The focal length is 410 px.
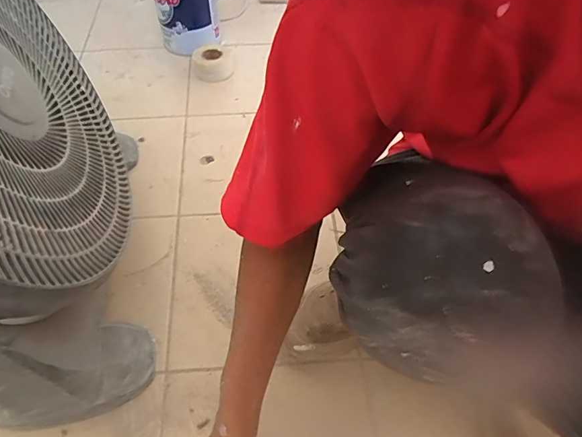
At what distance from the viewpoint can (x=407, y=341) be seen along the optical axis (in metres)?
0.220

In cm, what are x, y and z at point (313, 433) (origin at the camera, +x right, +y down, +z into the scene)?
(3.2, 30.7, 57.6)

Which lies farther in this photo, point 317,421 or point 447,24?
point 317,421

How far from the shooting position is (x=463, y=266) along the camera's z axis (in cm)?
20.8

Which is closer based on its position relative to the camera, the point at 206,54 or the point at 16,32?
the point at 16,32

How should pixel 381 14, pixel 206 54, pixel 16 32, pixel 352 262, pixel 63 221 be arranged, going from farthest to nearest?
pixel 206 54 → pixel 16 32 → pixel 63 221 → pixel 352 262 → pixel 381 14

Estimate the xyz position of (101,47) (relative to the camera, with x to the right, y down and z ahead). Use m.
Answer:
(-0.540, -0.484, 1.148)

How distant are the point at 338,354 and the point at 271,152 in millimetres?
436

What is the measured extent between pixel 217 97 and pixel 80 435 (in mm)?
791

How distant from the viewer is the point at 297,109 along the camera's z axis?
0.276 metres

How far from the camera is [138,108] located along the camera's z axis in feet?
3.271

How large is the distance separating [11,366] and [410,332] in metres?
0.422

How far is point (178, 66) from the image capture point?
1.084 m

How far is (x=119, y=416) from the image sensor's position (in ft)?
1.879

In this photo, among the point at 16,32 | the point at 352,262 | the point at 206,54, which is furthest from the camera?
the point at 206,54

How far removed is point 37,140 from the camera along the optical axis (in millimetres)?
490

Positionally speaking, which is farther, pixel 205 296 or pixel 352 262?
pixel 205 296

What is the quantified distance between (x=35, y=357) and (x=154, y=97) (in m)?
0.755

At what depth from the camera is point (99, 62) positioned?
1.107 meters

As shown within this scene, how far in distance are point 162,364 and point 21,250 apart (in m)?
0.306

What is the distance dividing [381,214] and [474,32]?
0.110m

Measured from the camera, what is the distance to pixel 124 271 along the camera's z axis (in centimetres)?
71.4

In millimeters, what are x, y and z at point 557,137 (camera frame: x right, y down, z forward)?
(161, -48, 256)
